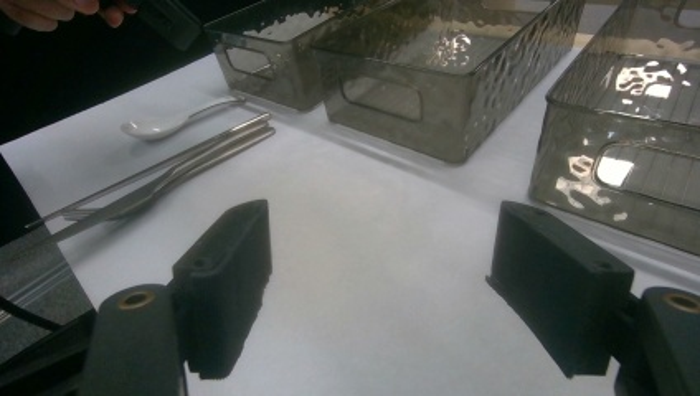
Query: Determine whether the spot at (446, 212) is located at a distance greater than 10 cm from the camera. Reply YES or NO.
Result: YES
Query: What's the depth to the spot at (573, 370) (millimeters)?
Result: 75 mm or so.
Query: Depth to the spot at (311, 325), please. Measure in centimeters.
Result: Depth: 20.5 cm.
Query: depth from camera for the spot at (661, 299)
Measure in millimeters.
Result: It's 62 mm away.
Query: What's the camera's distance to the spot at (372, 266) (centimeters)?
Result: I'd estimate 22.9 cm.
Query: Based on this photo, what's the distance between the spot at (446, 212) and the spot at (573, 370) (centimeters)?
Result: Looks like 18.1 cm.
